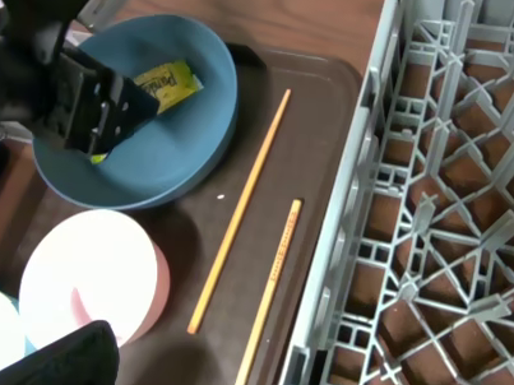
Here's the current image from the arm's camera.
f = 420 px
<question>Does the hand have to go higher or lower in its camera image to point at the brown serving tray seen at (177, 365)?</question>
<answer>down</answer>
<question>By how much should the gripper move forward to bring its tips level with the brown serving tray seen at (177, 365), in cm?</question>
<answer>18.1</answer>
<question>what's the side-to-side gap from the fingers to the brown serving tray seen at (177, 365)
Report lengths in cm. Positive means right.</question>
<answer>-11.3</answer>
